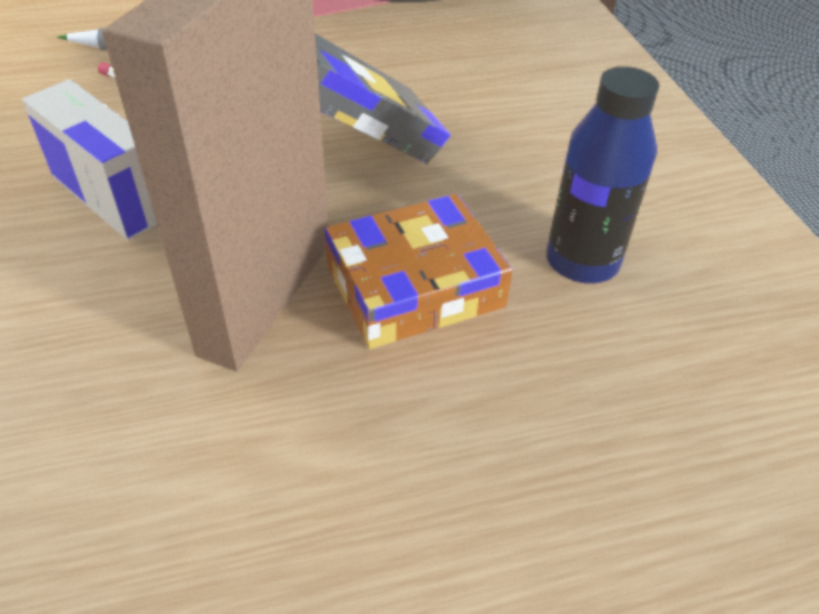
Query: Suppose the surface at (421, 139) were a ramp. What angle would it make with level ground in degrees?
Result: 90 deg
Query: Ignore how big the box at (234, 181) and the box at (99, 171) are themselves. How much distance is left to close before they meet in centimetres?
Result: 8 cm
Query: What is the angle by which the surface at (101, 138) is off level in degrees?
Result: 0 deg
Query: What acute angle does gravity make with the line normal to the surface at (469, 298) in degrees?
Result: 90 deg
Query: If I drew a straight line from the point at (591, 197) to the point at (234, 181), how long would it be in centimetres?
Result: 19 cm
